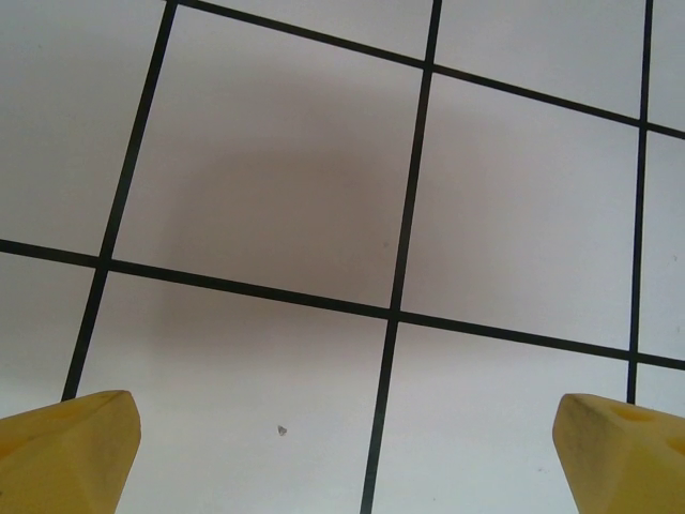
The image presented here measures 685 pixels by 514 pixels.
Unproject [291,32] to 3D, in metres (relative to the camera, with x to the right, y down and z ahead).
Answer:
(-0.019, -0.087, 0.161)

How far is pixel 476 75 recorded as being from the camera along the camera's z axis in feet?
0.565

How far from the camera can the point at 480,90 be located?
0.562 feet

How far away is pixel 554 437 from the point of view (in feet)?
0.310

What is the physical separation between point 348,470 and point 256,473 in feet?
0.100

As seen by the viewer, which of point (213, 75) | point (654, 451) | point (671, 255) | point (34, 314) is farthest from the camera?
point (671, 255)

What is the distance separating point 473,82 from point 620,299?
106 millimetres

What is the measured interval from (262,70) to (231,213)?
56 millimetres

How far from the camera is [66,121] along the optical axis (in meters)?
0.142

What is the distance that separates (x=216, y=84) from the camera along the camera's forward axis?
0.153 metres

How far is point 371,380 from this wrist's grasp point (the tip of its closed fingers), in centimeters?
5.5

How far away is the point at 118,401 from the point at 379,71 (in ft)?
0.469

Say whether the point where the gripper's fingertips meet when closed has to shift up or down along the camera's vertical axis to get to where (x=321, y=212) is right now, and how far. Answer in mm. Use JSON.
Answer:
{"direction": "up", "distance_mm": 51}

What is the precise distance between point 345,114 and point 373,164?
2.2cm

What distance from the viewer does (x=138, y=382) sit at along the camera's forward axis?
13.5 cm

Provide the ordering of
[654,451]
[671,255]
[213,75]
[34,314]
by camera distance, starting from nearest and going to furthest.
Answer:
[654,451] → [34,314] → [213,75] → [671,255]

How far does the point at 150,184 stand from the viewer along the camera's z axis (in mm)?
144

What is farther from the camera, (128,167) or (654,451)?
(128,167)

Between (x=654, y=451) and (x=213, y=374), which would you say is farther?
(x=213, y=374)

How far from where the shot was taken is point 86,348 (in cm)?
13.4

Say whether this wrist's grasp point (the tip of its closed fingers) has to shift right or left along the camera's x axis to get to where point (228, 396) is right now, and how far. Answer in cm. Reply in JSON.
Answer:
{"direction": "left", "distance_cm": 3.8}

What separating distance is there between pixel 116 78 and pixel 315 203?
8.2 cm

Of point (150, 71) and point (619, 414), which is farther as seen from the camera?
point (150, 71)

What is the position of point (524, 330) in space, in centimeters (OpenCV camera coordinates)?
(7.0, 2.7, 16.0)

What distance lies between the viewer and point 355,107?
161mm

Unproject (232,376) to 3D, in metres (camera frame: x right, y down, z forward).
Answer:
(-0.036, 0.039, 0.140)

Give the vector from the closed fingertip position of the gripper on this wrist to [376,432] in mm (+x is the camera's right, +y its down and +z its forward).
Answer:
(11, 25, 52)
